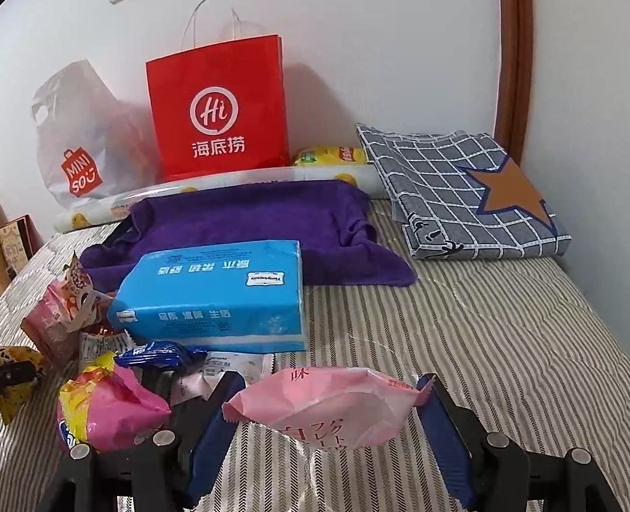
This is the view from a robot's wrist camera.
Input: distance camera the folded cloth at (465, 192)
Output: That's 16.3 inches.
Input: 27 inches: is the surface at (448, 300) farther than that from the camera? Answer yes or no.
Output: No.
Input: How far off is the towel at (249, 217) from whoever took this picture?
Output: Roughly 17.0 inches.
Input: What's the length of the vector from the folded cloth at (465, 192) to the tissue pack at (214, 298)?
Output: About 14.9 inches, straight-line.
